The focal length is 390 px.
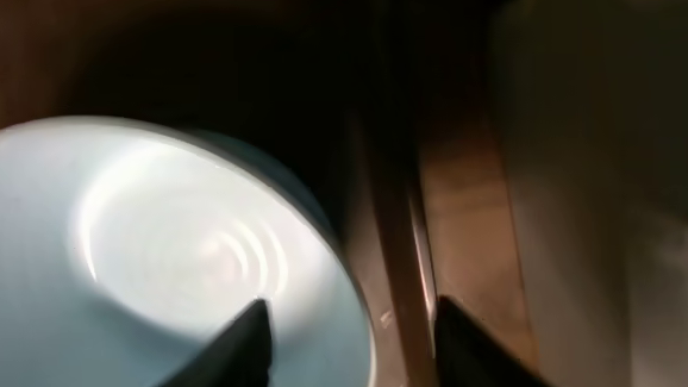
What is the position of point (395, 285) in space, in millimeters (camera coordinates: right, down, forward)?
(19, 34, 142)

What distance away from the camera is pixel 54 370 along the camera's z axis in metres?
0.125

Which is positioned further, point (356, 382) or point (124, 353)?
point (124, 353)

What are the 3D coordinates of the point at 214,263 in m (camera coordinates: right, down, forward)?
(-0.046, 0.025, 0.139)

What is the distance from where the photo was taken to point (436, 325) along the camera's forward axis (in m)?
0.092

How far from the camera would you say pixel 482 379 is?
0.200 ft

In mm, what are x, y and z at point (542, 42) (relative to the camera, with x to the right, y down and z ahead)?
(44, -34, 85)

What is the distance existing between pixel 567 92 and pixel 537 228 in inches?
1.96

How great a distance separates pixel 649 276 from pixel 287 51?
105 millimetres

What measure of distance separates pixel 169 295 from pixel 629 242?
0.143 meters

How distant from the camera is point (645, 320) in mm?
78

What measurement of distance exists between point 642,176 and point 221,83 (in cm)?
11.0

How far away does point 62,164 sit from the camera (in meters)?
0.110

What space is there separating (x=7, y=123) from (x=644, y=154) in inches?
6.89

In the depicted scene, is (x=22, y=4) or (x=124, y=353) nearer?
(x=22, y=4)

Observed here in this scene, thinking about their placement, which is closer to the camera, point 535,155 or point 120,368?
point 535,155

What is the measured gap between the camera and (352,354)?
110 mm

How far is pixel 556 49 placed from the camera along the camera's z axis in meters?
0.079

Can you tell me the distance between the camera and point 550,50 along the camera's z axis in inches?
3.24

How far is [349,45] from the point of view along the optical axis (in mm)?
116

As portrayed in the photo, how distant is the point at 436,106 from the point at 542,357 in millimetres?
105
